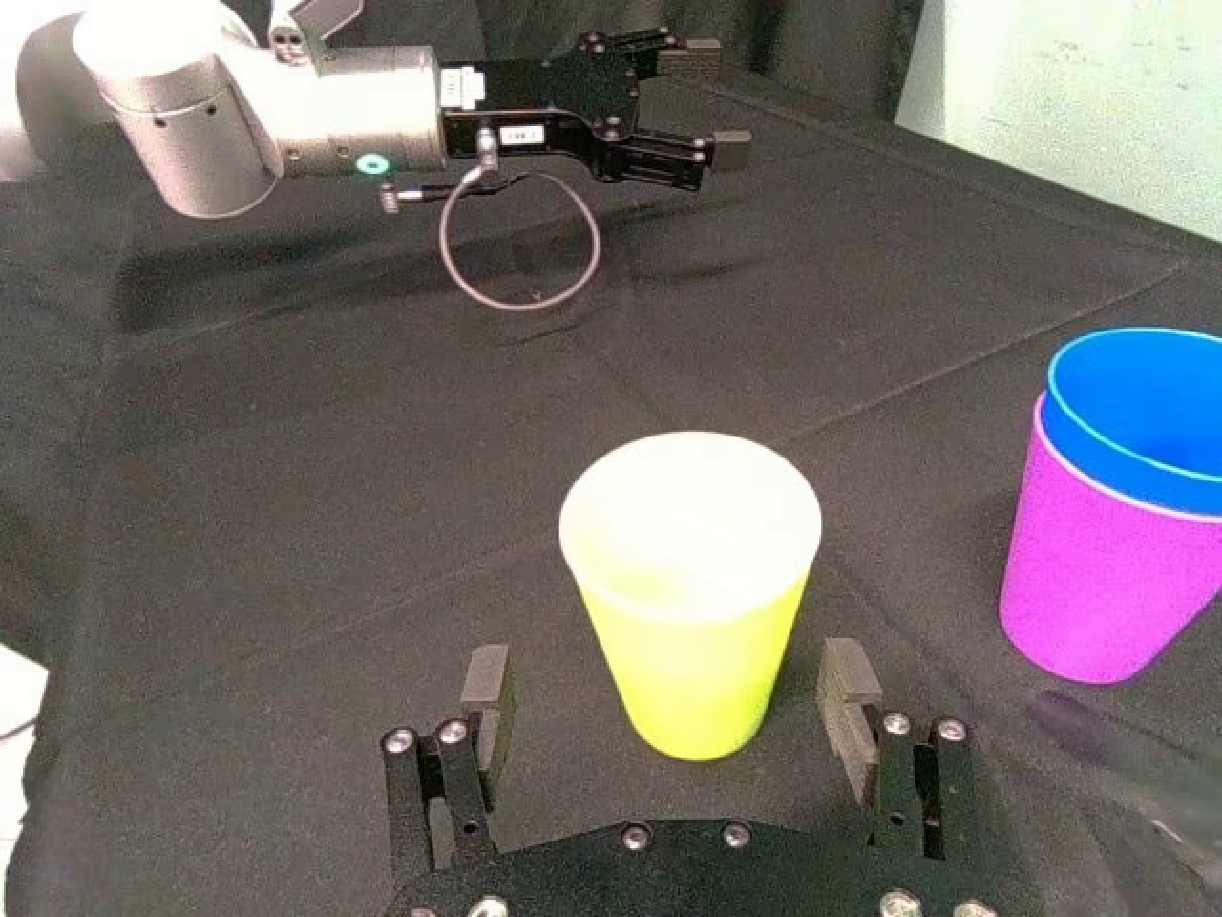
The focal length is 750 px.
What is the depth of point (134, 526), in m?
0.32
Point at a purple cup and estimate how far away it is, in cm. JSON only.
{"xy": [1098, 575], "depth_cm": 19.6}
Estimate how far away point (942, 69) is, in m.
0.89
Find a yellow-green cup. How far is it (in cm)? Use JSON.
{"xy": [692, 583], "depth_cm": 21.7}
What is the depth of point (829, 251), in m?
0.46
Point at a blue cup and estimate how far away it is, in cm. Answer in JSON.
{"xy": [1150, 409], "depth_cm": 21.6}
